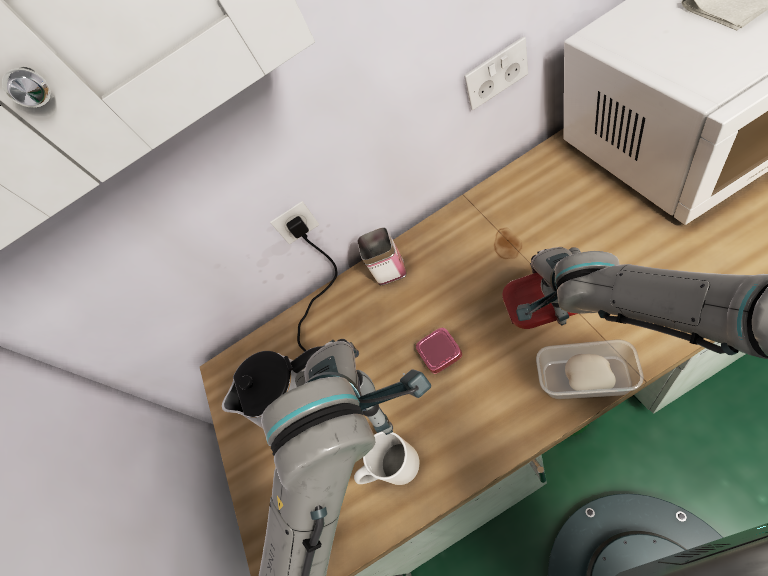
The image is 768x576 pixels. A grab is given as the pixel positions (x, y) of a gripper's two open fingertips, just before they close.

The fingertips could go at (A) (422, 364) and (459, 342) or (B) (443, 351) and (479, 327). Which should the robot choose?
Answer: A

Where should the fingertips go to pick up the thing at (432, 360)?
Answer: [[421, 363], [457, 339]]

